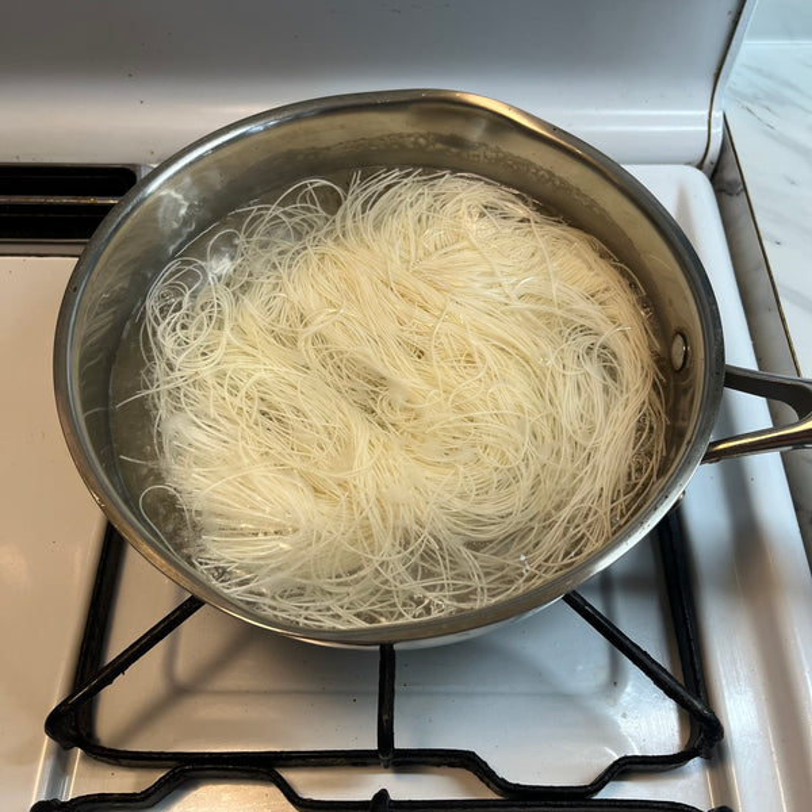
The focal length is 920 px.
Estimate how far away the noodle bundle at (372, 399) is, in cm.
35.5
